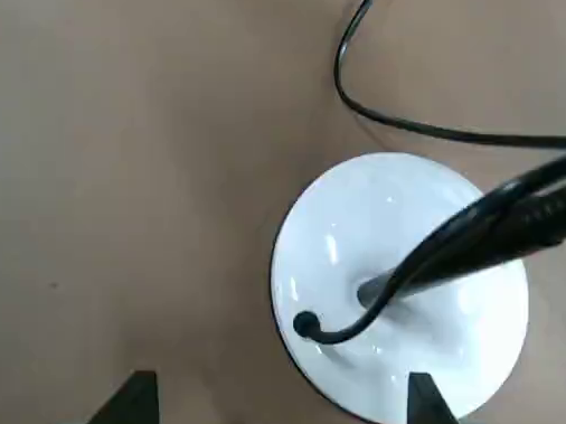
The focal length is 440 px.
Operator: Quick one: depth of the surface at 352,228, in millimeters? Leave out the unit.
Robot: 220
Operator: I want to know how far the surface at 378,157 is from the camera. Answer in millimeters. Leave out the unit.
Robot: 238
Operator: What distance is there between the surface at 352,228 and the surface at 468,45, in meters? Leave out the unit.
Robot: 0.162
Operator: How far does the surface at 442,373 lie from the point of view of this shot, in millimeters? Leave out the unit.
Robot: 205
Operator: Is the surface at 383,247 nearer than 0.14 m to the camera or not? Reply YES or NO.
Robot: NO
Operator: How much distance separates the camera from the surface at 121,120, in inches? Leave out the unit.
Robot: 8.8
